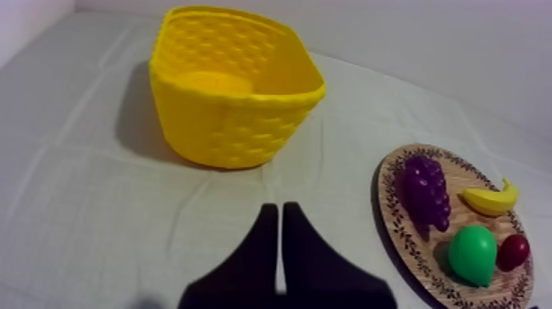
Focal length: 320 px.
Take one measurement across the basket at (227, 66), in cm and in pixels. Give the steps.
True size ≈ 17.0 cm
Opposite edges: (149, 66), (308, 113)
Size in pixels = √((308 - 149)² + (113 - 66)²) = 166 px
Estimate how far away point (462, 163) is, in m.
0.523
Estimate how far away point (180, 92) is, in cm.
28.2
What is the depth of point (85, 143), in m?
0.345
